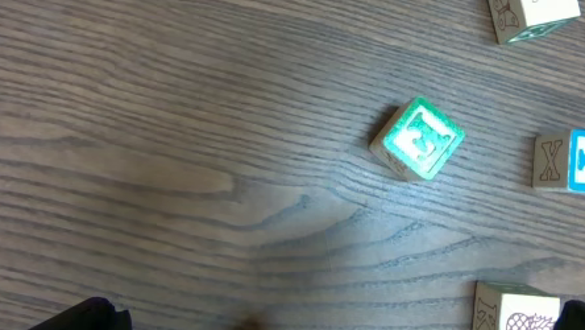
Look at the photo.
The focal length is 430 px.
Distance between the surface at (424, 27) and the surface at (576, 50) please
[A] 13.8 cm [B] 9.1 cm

B

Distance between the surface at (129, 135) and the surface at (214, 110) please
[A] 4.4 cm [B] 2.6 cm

A

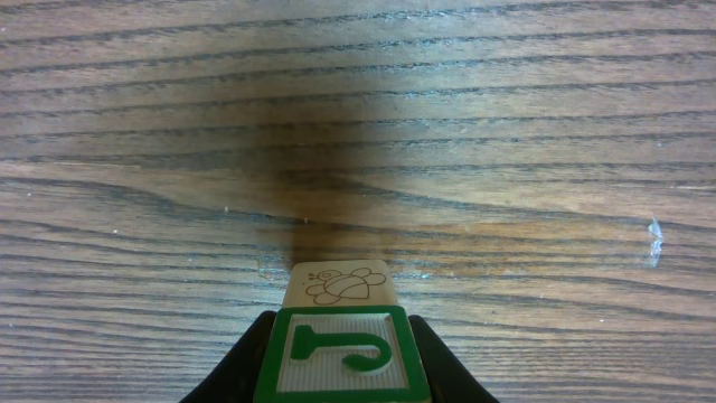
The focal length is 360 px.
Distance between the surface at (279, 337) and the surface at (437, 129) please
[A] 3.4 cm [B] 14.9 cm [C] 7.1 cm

C

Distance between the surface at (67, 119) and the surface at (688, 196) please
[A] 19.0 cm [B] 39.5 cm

A

